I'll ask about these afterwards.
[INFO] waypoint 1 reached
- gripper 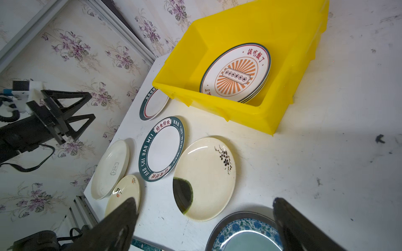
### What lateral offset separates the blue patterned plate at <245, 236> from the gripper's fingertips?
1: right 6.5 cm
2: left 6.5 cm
1

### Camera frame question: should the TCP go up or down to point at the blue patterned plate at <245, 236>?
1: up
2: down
2

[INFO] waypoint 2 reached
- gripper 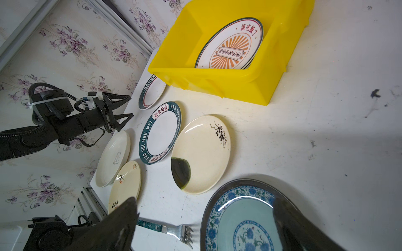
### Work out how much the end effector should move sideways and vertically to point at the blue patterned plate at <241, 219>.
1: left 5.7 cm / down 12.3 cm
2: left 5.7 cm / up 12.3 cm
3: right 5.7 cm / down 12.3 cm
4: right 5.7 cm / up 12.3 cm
3

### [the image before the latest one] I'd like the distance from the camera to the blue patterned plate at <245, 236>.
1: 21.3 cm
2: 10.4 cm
1

